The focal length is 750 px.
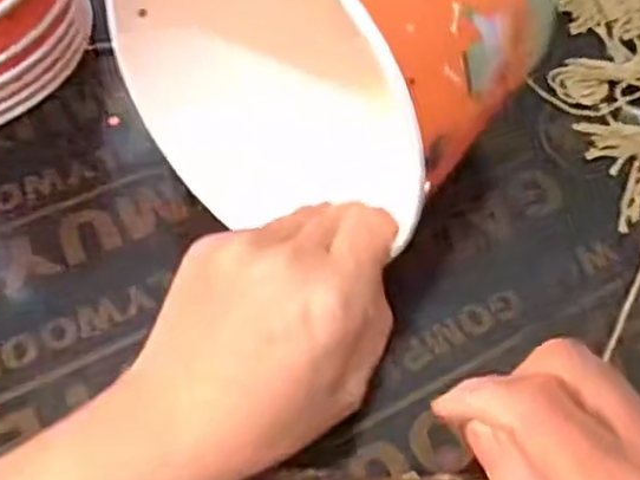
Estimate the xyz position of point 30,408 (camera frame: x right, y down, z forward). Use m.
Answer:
(-0.120, 0.070, 0.325)

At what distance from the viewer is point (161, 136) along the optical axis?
1.193 ft

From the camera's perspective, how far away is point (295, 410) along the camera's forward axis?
26.1 centimetres

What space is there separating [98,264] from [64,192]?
46 mm

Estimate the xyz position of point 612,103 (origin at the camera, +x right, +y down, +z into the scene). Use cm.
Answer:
(16.2, -7.6, 40.8)

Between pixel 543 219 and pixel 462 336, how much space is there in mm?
82

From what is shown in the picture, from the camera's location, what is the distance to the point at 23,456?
273 millimetres

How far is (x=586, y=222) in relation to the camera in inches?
14.97

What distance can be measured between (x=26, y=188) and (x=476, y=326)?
0.752 ft

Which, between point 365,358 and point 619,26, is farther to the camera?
point 619,26

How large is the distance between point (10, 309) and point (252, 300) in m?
0.141

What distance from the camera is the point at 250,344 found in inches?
10.33

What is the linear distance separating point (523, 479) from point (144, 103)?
23.4 cm

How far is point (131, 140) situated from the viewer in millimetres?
401

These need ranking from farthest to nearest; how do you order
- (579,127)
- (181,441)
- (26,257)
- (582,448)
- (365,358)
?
(579,127) > (26,257) > (365,358) > (181,441) > (582,448)

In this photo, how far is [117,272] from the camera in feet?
1.180

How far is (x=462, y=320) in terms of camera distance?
34.8cm

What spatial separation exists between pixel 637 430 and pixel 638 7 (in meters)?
0.291

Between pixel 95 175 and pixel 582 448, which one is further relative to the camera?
pixel 95 175

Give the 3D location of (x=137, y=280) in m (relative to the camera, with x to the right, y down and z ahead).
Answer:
(-0.085, 0.019, 0.358)

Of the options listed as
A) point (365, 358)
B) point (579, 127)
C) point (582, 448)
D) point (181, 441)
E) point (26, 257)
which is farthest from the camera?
point (579, 127)

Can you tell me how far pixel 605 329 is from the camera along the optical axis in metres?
0.334
